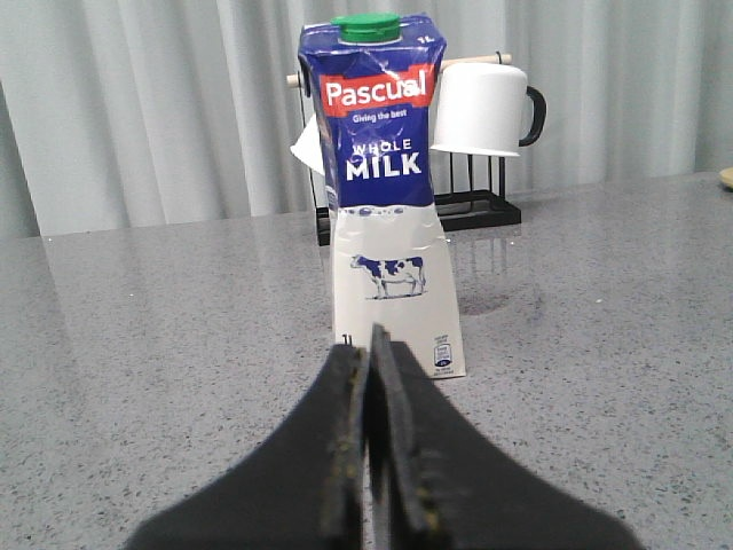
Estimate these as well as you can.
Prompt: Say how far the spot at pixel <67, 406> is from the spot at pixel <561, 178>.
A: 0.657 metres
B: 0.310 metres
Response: A: 0.657 metres

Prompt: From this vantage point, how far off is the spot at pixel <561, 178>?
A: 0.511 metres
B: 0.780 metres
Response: B: 0.780 metres

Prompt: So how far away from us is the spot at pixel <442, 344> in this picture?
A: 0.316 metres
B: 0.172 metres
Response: A: 0.316 metres

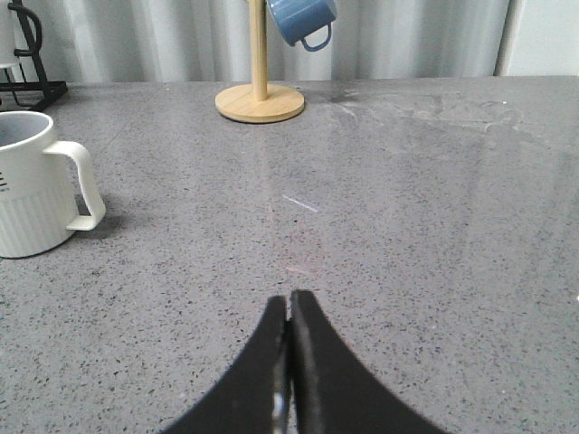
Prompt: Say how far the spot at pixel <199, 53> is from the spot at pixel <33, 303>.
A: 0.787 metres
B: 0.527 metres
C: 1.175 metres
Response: B: 0.527 metres

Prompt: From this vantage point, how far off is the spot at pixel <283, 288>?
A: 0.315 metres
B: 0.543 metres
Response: A: 0.315 metres

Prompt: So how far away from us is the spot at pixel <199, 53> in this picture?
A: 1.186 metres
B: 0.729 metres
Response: B: 0.729 metres

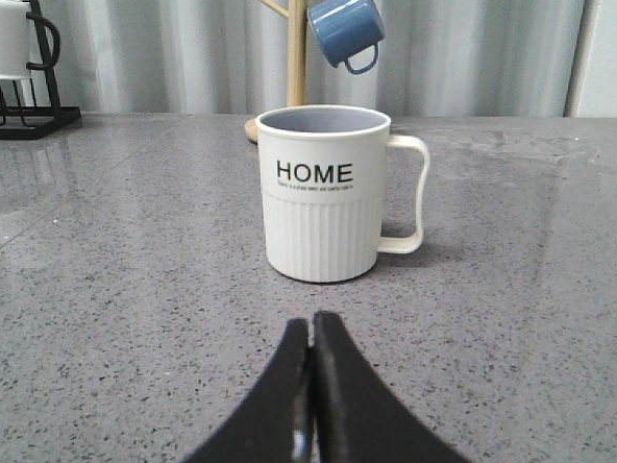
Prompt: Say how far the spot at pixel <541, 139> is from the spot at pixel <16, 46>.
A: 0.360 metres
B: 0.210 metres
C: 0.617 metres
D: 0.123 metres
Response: C: 0.617 metres

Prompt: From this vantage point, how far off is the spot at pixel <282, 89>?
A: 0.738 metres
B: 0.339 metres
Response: A: 0.738 metres

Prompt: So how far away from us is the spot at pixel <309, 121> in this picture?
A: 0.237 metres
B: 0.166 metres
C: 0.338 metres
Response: C: 0.338 metres

